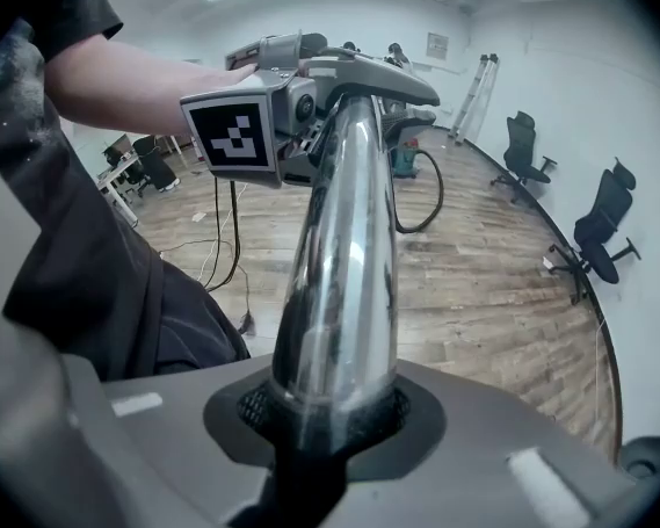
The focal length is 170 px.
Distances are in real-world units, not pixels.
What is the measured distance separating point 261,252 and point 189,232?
88.3 cm

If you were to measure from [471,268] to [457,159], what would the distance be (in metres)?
2.280

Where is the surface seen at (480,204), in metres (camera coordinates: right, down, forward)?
(1.603, -0.629, 1.477)

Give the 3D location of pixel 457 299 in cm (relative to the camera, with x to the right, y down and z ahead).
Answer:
(77.3, 21.7, 91.7)

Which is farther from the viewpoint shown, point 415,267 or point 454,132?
point 454,132

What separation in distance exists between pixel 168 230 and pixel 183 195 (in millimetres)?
735

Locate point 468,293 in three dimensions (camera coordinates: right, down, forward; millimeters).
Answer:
(873, 183, 937)

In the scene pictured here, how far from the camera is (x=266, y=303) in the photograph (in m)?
0.965

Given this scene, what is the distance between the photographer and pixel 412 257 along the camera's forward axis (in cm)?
111.8

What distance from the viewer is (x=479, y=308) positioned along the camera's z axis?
2.861 feet

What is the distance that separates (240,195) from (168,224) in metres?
0.895

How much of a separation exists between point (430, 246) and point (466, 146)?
3464 mm

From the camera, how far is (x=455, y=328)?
81.9 cm

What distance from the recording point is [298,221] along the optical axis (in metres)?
1.366

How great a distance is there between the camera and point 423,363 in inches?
29.05

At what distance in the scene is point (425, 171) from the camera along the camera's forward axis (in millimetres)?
1867

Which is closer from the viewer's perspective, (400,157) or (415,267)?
(415,267)

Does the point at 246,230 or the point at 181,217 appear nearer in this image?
the point at 246,230

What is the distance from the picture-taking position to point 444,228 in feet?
4.179

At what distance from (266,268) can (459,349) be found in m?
1.237

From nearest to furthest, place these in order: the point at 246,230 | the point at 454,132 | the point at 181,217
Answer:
the point at 246,230 < the point at 181,217 < the point at 454,132

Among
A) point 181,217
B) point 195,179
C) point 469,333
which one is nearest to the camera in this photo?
point 469,333

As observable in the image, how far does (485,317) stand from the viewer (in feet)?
2.736
